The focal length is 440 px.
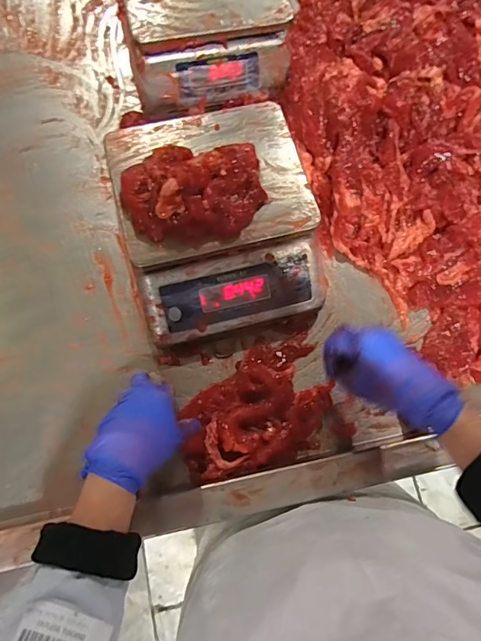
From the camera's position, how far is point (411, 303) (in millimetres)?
595

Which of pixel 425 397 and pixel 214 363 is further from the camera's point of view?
pixel 214 363

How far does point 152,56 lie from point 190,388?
0.452m

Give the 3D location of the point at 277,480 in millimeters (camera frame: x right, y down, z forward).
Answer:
(40, 175, 483)

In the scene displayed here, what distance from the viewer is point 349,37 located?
68.5 cm

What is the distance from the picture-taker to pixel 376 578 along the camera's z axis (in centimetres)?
24.9

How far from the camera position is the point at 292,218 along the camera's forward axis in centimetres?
50.2

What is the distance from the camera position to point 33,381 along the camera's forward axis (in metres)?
0.555

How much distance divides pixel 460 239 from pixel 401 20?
346 millimetres

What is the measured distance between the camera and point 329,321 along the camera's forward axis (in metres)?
0.584

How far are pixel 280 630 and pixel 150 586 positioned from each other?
1.163 metres

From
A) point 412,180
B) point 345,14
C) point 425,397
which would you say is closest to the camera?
point 425,397

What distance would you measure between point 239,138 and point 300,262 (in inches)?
6.67

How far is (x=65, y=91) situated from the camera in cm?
68.8

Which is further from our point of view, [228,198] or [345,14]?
[345,14]

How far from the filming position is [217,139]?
1.775 feet

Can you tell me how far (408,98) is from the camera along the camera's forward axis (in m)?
0.617

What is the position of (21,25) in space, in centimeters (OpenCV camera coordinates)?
(-35.2, -47.5, 71.1)

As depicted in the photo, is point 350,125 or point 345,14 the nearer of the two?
point 350,125

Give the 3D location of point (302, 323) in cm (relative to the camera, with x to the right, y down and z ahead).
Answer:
(8.3, 0.5, 58.9)

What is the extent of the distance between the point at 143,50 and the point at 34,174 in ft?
0.758

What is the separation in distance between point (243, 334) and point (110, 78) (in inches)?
18.37

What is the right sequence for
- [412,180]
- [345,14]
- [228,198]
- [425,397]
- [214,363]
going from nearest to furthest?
[425,397] < [228,198] < [214,363] < [412,180] < [345,14]
